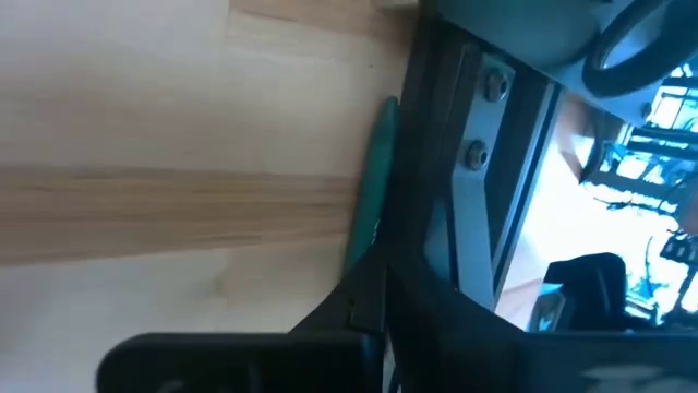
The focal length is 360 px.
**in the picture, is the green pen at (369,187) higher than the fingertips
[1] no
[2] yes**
2

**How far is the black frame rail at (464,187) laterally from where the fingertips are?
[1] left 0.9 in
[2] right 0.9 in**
2

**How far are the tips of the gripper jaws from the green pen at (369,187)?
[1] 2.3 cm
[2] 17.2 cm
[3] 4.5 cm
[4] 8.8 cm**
1

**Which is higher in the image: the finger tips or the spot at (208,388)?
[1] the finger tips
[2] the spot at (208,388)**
1

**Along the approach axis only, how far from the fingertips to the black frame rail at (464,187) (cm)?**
0.6 cm

